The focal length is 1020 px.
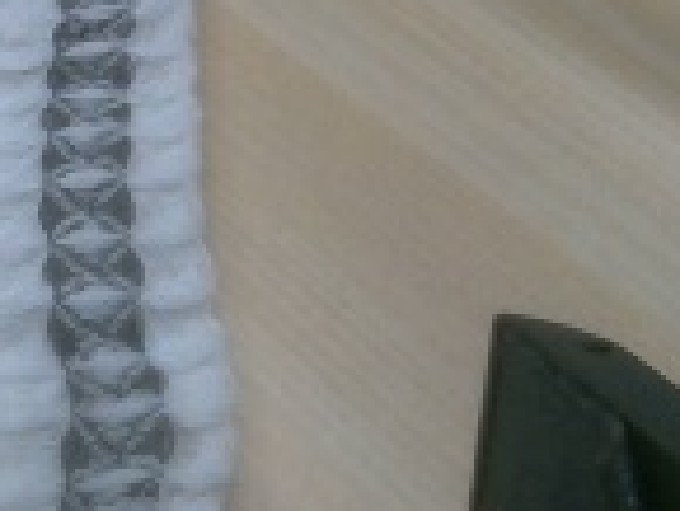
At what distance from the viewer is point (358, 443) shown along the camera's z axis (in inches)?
5.64

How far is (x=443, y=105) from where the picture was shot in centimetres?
18.0

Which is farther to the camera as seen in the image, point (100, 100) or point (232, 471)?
point (100, 100)

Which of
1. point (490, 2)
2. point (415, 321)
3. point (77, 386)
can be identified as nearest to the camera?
point (77, 386)

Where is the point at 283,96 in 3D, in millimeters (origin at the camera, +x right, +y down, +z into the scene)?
(-10, -27, 177)

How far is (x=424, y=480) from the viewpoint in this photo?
0.465ft

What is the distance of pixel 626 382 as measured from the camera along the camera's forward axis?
0.088 metres

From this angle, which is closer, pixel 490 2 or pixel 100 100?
pixel 100 100

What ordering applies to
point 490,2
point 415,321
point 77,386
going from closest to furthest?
point 77,386 → point 415,321 → point 490,2

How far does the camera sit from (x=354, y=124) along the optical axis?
0.576 ft

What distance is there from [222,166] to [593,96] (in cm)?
6.4

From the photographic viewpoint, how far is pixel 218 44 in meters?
0.182

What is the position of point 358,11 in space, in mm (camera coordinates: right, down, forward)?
(2, -43, 190)

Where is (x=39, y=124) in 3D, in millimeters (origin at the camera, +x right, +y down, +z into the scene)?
(-47, -21, 157)

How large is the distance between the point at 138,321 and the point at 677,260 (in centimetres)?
8.2

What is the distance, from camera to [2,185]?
15.0cm

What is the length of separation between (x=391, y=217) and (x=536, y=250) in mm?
22

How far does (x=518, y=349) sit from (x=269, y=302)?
0.214ft

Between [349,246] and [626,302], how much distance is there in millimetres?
41

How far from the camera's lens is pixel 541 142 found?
0.178m

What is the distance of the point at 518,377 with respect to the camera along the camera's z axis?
94 millimetres
